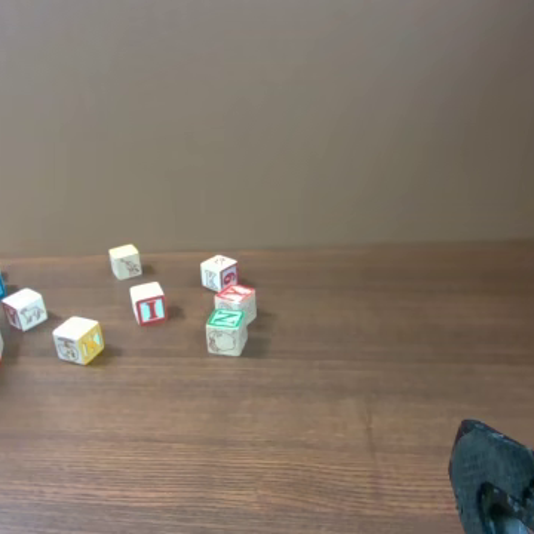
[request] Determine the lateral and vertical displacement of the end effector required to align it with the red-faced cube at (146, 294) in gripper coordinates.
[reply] left 0.075 meters, down 0.153 meters
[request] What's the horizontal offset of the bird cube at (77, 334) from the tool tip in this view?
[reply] left 0.127 meters
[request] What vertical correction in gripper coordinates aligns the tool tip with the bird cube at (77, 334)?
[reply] down 0.159 meters
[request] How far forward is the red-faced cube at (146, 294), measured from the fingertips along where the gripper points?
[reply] 0.351 meters
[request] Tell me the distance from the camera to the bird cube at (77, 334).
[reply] 0.423 meters
